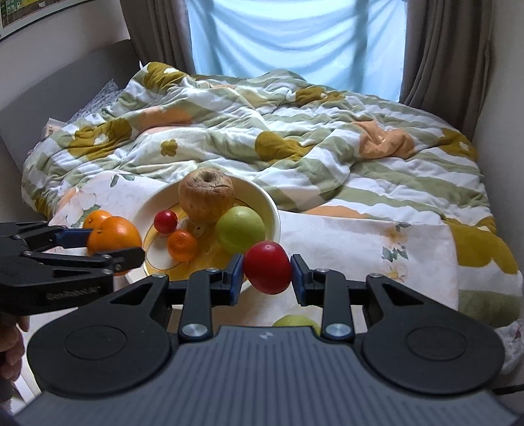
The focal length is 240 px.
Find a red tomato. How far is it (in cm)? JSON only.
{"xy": [266, 262], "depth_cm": 12.8}
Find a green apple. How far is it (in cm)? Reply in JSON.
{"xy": [241, 228], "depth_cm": 25.2}
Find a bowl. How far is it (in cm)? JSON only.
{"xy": [250, 194], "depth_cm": 32.2}
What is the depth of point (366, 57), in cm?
109.4
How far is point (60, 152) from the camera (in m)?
0.761
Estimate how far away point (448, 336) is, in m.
0.043
